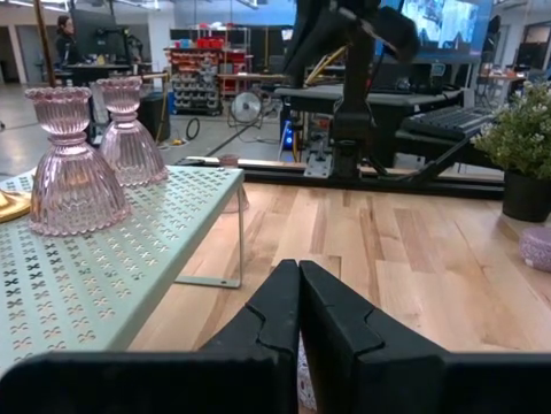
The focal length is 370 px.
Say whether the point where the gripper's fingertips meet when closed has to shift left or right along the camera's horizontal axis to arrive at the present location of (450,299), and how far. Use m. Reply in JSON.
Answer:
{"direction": "right", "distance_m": 0.201}

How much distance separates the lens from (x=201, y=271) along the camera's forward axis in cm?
47.8

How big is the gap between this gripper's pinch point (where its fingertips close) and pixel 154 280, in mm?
122

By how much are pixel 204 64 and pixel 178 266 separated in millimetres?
3953

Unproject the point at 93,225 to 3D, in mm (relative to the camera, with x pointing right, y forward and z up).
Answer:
(-130, 261, -14)

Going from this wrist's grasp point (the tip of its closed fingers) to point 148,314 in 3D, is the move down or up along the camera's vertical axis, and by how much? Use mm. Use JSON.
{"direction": "down", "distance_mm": 36}

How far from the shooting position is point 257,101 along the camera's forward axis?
12.979 feet

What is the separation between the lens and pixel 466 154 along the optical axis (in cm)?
75.4

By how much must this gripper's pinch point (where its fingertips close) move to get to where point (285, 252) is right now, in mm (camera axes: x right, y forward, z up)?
(7, 424, -45)

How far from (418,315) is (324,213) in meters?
0.27

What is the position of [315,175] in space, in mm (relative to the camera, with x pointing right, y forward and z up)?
(82, 787, 66)

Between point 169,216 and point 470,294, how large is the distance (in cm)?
37.4

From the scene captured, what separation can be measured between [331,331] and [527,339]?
1.359 ft

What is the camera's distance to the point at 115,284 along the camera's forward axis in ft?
0.66

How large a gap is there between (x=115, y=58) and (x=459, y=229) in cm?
376.0

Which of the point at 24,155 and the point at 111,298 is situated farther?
the point at 24,155

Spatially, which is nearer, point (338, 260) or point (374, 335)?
point (374, 335)

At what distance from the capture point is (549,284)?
1.553 feet

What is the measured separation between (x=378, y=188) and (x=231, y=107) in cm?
348.6

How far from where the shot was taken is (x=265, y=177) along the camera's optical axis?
791mm

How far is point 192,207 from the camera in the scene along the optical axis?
297mm

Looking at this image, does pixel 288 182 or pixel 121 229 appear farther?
pixel 288 182

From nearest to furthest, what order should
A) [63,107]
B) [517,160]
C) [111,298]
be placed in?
[111,298], [63,107], [517,160]

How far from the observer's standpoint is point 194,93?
3.94 metres

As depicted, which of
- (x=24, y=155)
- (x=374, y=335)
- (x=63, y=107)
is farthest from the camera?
(x=24, y=155)

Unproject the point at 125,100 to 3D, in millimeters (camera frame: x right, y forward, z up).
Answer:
(-143, 351, 101)

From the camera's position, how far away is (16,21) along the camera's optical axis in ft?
12.64
